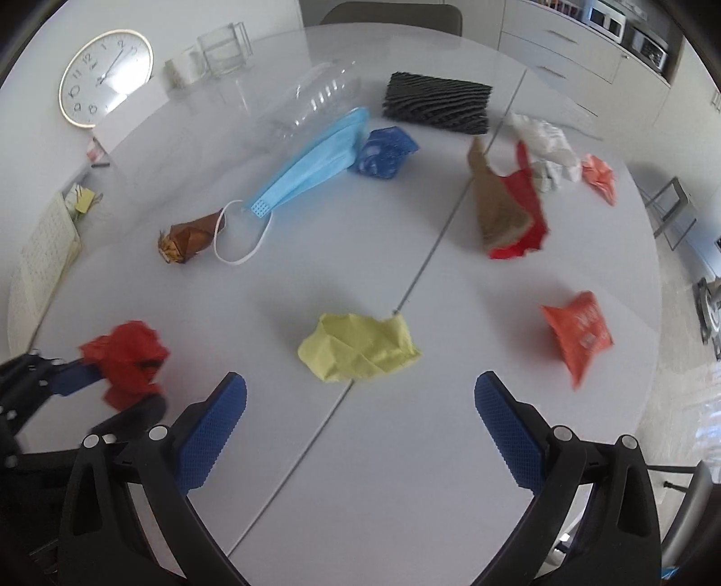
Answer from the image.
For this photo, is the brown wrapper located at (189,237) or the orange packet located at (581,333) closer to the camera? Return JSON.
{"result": "orange packet"}
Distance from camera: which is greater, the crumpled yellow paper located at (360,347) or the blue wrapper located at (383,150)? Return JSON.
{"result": "blue wrapper"}
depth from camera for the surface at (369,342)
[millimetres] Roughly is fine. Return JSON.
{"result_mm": 151}
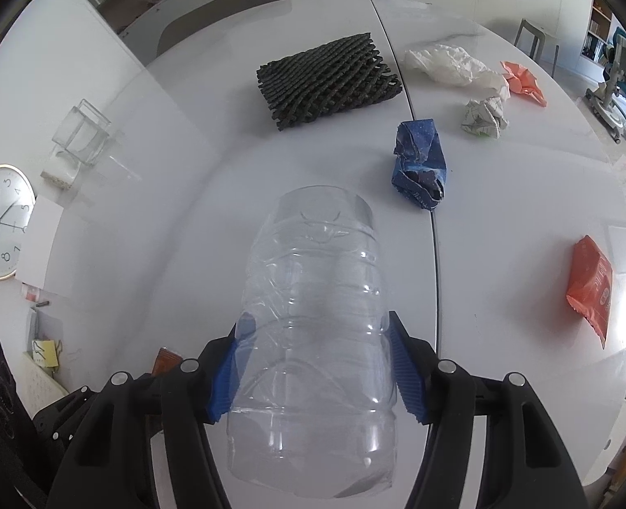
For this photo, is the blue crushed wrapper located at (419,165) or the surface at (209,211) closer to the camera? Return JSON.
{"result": "blue crushed wrapper located at (419,165)"}
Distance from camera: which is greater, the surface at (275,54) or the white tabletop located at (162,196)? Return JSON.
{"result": "surface at (275,54)"}
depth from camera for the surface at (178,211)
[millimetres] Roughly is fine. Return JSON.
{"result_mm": 211}
